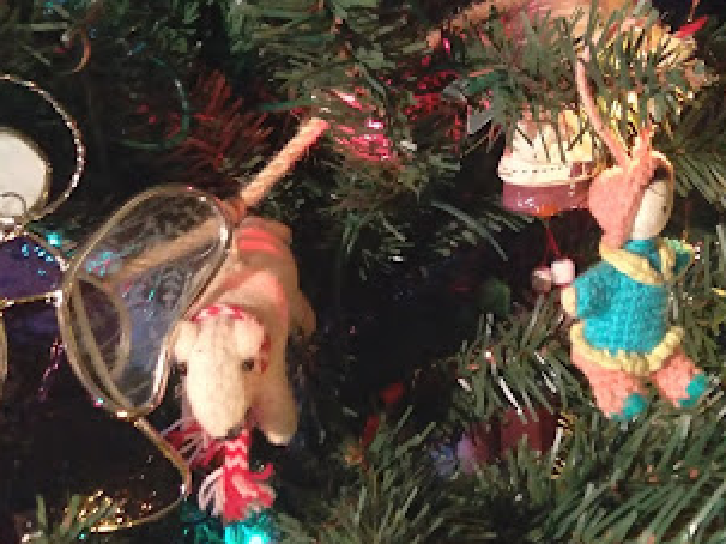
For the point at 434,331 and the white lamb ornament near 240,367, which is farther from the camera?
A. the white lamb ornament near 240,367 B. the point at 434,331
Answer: B.
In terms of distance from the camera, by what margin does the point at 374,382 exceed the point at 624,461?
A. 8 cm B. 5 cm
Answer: A.
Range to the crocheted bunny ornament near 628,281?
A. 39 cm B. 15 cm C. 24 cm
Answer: A.
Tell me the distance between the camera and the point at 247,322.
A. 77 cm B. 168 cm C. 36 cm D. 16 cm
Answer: C.
